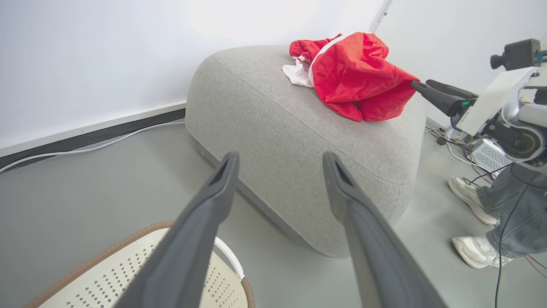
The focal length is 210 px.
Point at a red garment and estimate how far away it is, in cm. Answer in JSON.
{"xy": [356, 77], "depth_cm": 34.3}
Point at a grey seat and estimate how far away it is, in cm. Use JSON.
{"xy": [261, 116], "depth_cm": 37.7}
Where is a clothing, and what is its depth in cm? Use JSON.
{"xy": [504, 188], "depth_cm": 72.5}
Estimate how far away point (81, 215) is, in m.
0.38
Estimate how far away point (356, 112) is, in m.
0.37
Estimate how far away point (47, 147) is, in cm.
41.7
